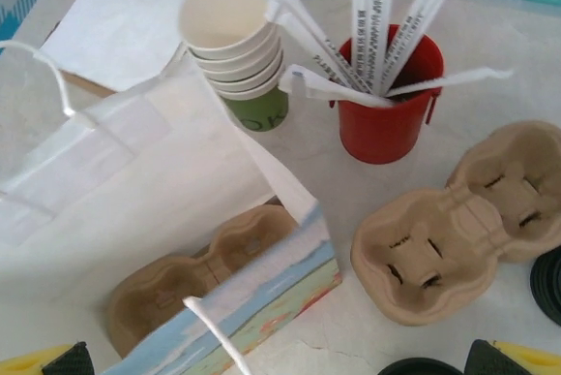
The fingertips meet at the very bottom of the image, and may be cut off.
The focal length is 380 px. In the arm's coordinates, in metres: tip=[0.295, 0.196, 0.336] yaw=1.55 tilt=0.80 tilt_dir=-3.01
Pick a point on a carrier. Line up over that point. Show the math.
Carrier: pixel (199, 275)
Where the gripper would land: (326, 351)
Error right in the image ≈ -0.122 m
Error up in the image ≈ 0.073 m
Image right, in the arm's axes = (cos(yaw), sin(yaw)) = (cos(1.55), sin(1.55)) = (0.021, 1.000)
Image up, in the arm's axes = (-sin(yaw), cos(yaw)) = (-1.000, 0.021)
Move = error right × image right + error up × image up = -0.122 × (0.021, 1.000) + 0.073 × (-1.000, 0.021) = (-0.076, -0.120) m
Goal = tip + move = (0.295, 0.196) + (-0.076, -0.120) = (0.219, 0.076) m
Distance to move = √((-0.076)² + (-0.120)²) = 0.142 m
Lined up already (within 0.02 m)? 0.142 ≥ 0.02, so no
